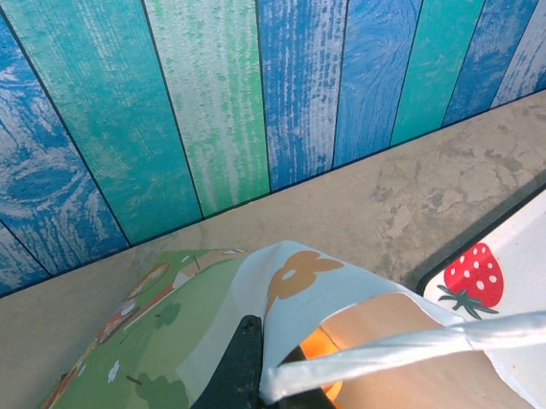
- Camera distance of the white loop handle near [413, 343]? Round it.
- 7 cm
- Camera distance of the spot at [487, 40]? Round it.
- 49 cm
- Camera distance of the spot at [480, 195]? Round it.
- 46 cm
- Camera distance of the spot at [387, 88]? Round it.
- 47 cm
- Camera distance of the spot at [342, 247]? Round it.
- 42 cm
